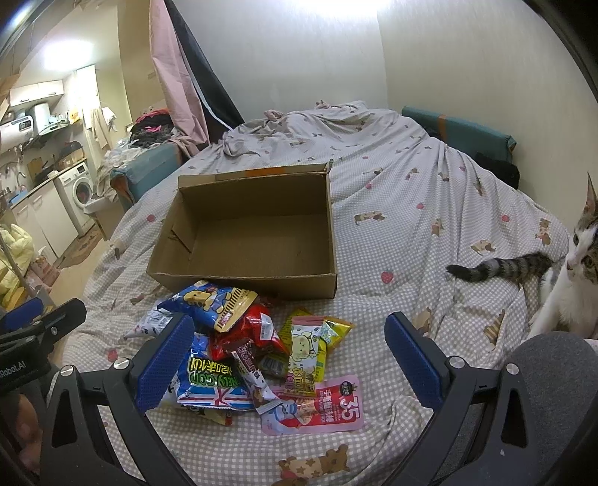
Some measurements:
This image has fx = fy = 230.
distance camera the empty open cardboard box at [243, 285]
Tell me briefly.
That's 29.2 cm.

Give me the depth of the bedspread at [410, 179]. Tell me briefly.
The camera is 56.2 cm from the bedspread at [410, 179].

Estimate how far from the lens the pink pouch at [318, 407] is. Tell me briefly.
I'd estimate 20.2 cm.

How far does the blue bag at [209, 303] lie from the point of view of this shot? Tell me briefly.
It's roughly 24.6 cm from the lens.

